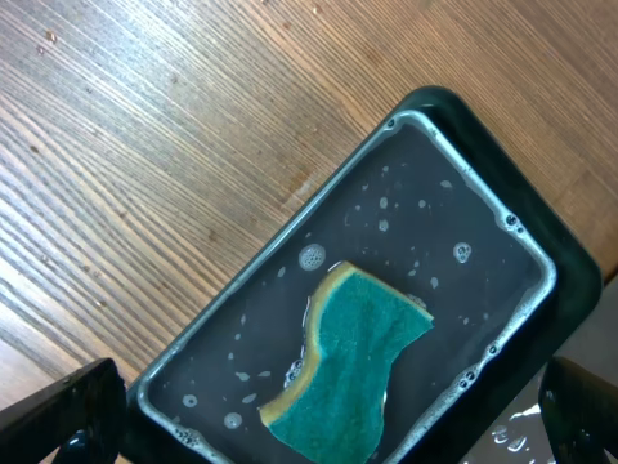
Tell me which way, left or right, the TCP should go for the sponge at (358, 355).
Right

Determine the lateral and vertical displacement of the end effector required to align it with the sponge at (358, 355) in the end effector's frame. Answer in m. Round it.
0.02 m right, 0.11 m down

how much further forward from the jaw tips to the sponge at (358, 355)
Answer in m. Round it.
0.12 m

